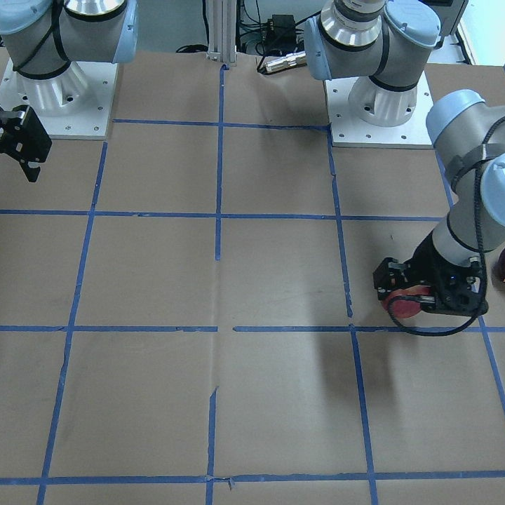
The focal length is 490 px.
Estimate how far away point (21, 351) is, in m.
0.82
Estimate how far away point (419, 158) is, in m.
1.07
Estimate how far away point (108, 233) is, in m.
0.94
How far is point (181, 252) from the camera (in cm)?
93.0
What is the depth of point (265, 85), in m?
1.15
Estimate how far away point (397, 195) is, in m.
1.02
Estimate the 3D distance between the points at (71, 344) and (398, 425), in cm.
55.8
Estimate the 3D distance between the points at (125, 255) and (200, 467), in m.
0.40
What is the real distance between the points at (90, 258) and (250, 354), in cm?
35.0
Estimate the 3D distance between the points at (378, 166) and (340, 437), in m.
0.57
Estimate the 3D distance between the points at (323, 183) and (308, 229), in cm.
12.4
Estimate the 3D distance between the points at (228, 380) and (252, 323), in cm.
10.9
